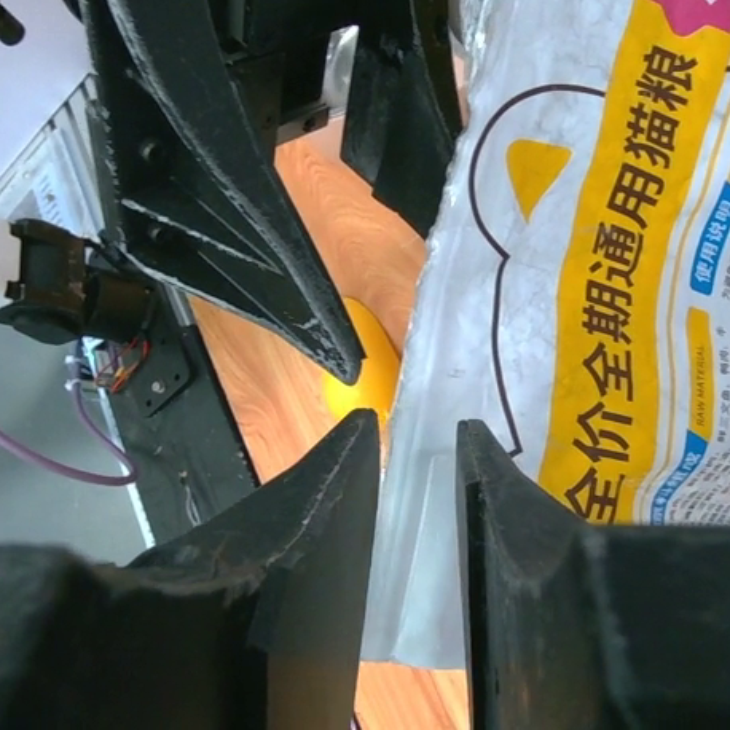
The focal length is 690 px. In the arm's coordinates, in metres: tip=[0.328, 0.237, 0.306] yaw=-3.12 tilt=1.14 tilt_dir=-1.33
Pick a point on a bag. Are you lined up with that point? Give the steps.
Bag: pixel (695, 235)
Spot straight below the gripper: (448, 432)
Offset right in the image ≈ 0.055 m
Offset up in the image ≈ 0.058 m
Image right, in the arm's axes = (cos(yaw), sin(yaw)) = (cos(-3.12), sin(-3.12)) = (-1.000, -0.022)
Image up, in the arm's axes = (-sin(yaw), cos(yaw)) = (0.022, -1.000)
Move = offset right × image right + offset up × image up = 0.055 × (-1.000, -0.022) + 0.058 × (0.022, -1.000) = (-0.054, -0.059) m
New position = tip + move = (0.328, 0.237) + (-0.054, -0.059) = (0.274, 0.178) m
Length of the move = √((-0.054)² + (-0.059)²) = 0.080 m
Lined up (within 0.02 m)? 0.080 ≥ 0.02, so no
